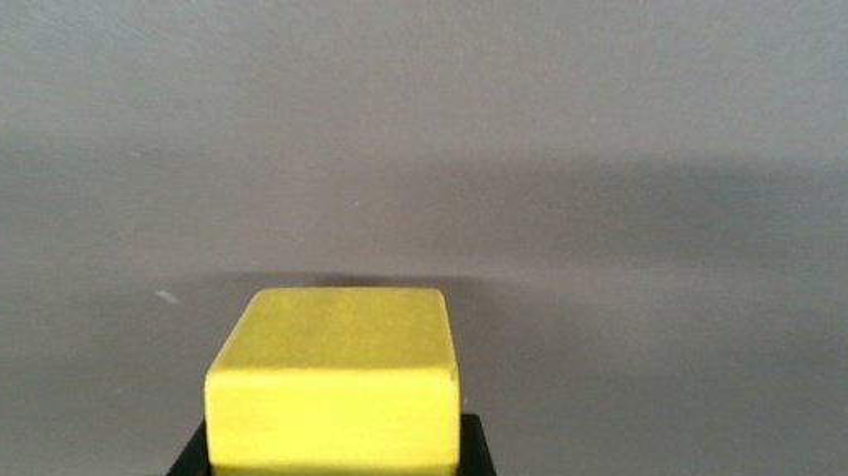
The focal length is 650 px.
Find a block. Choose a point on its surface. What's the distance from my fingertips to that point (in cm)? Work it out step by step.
Where the fingertips would meet: at (346, 450), depth ≈ 16.4 cm
Block: at (330, 386), depth ≈ 12.5 cm
Ahead = object depth − fingertip depth = 12.5 − 16.4 = -3.9 cm
Right of the fingertips ≈ -0.1 cm
Down from the fingertips ≈ -2.6 cm
Total distance = √(ahead² + right² + down²) = √((-3.9)² + (-0.1)² + (-2.6)²) = 4.7 cm
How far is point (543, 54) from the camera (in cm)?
18.7
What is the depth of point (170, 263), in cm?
20.4
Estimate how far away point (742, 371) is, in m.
0.205
